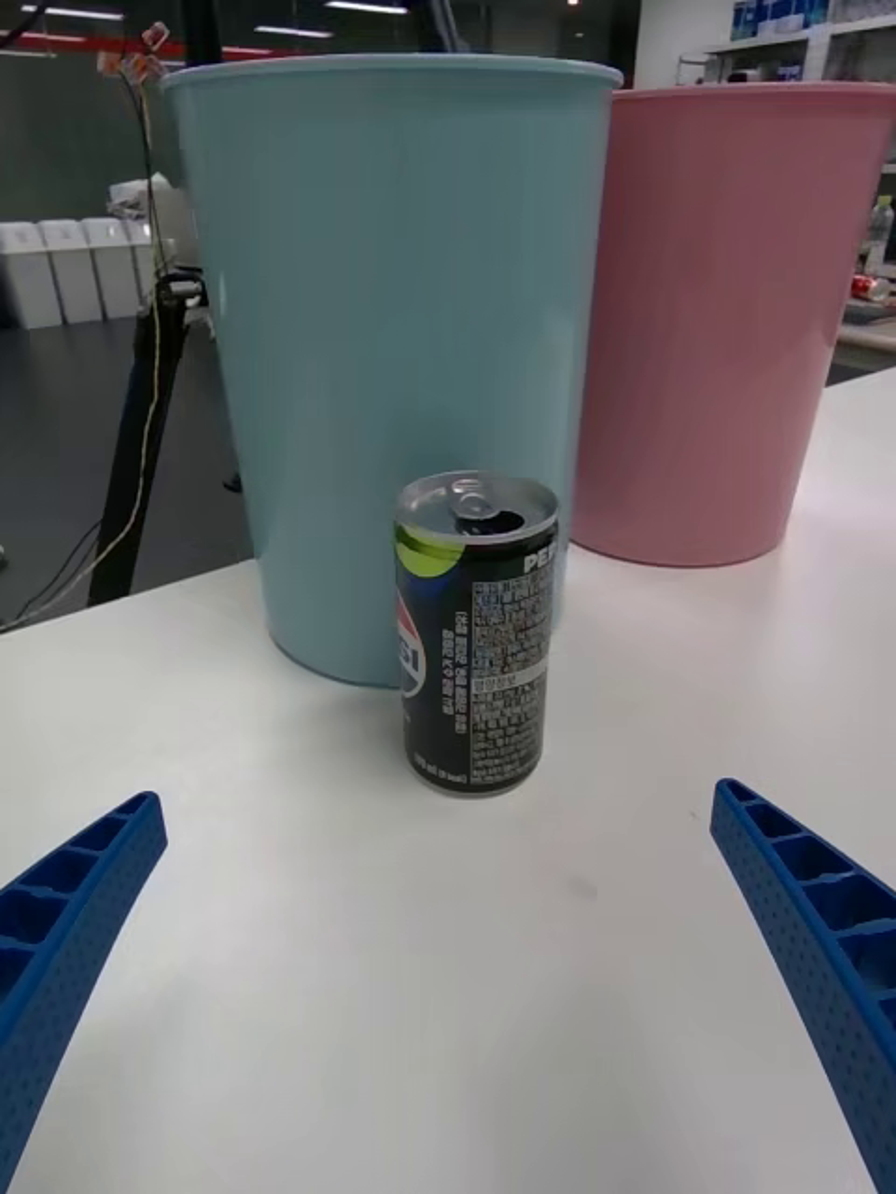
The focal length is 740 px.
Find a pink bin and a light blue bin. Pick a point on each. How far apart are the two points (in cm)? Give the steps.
Pink bin: pixel (717, 308), depth ≈ 33.3 cm
Light blue bin: pixel (391, 338), depth ≈ 23.8 cm
Difference across the image ≈ 15.0 cm
Depth difference = 33.3 - 23.8 = 9.5 cm
Total distance = √(difference across the image² + depth difference²) = √(15.0² + 9.5²) = 17.8 cm
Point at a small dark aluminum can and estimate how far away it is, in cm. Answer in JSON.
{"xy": [476, 635], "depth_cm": 22.6}
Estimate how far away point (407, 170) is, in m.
0.21
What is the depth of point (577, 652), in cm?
34.1
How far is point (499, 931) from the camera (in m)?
0.21
